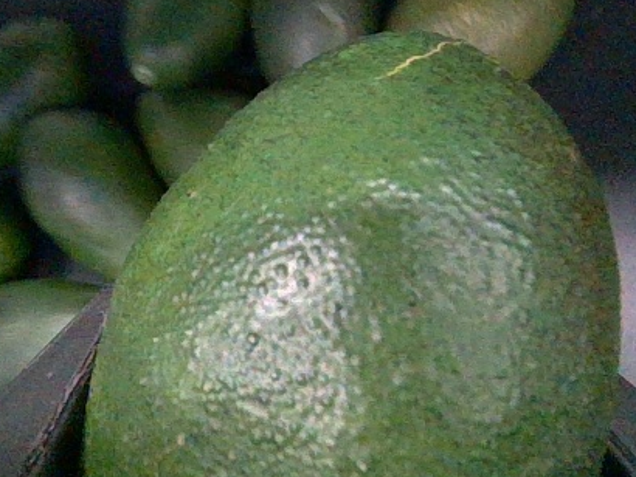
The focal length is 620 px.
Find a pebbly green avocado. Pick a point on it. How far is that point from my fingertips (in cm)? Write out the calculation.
Where the fingertips would meet: at (302, 303), depth: about 10.0 cm
Pebbly green avocado: at (362, 299), depth: about 5.8 cm
Ahead = object depth - fingertip depth = 5.8 - 10.0 = -4.2 cm
Right of the fingertips: about 0.2 cm
Down from the fingertips: about -1.0 cm
Distance = sqrt(ahead^2 + right^2 + down^2) = sqrt((-4.2)^2 + 0.2^2 + (-1.0)^2) = 4.3 cm
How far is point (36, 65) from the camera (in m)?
0.304
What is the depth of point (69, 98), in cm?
31.0
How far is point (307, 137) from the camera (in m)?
0.065
